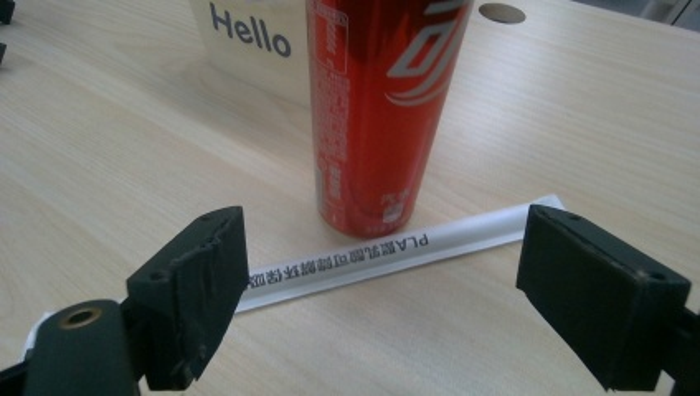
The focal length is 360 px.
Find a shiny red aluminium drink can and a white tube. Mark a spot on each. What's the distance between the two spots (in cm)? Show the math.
Shiny red aluminium drink can: pixel (385, 43), depth ≈ 11.2 cm
White tube: pixel (284, 281), depth ≈ 17.3 cm
Offset in the image plane ≈ 9.8 cm
Depth offset = 17.3 - 11.2 = 6.1 cm
Distance = √(offset in the image plane² + depth offset²) = √(9.8² + 6.1²) = 11.5 cm
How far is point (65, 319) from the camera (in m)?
0.057
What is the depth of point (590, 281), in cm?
7.1
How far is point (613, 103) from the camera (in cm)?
28.9
